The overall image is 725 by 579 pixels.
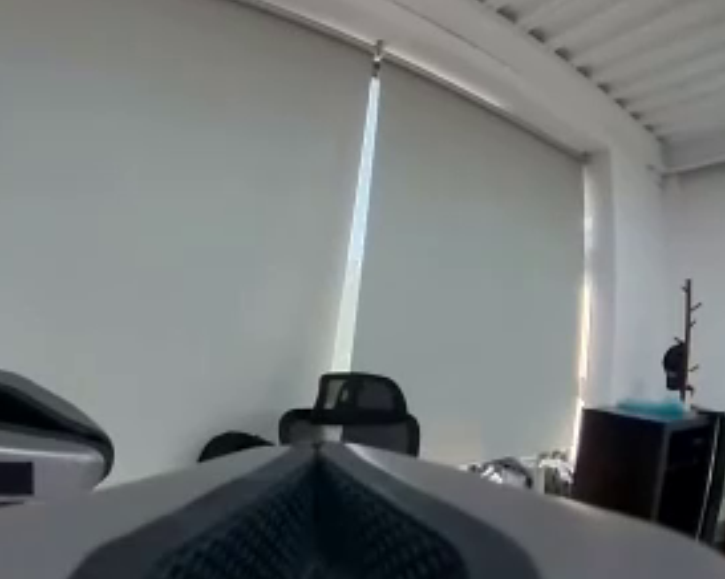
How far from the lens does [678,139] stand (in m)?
2.907

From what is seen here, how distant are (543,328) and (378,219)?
4.365 feet

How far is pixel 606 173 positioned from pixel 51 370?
3.390 m

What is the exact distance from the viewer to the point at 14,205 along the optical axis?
108.5 centimetres

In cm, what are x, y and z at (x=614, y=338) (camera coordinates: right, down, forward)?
(167.2, 34.7, 249.9)

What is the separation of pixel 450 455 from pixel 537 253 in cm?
129.9

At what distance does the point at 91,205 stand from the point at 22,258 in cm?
31.2

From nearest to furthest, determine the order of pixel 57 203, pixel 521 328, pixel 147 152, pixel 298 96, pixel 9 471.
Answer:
pixel 9 471
pixel 57 203
pixel 147 152
pixel 298 96
pixel 521 328

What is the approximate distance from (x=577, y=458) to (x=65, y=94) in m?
2.397

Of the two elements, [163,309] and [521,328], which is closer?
[163,309]

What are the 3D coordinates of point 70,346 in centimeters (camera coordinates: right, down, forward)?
(-100.7, 22.1, 119.1)

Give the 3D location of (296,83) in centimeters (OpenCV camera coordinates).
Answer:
(-28.6, -92.4, 164.6)

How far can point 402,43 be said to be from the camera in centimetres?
183.2

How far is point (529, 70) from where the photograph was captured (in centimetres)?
211.1

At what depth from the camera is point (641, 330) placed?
272.3cm

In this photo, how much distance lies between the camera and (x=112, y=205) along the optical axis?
126.8 centimetres

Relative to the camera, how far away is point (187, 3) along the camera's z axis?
4.553 ft

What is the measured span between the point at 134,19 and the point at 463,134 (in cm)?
174.7

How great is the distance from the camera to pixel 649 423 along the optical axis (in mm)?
1191

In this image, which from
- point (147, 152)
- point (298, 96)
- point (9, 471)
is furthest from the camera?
point (298, 96)

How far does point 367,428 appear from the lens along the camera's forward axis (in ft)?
4.782

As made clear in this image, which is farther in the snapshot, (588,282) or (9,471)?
(588,282)

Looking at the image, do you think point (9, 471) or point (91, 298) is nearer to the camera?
point (9, 471)
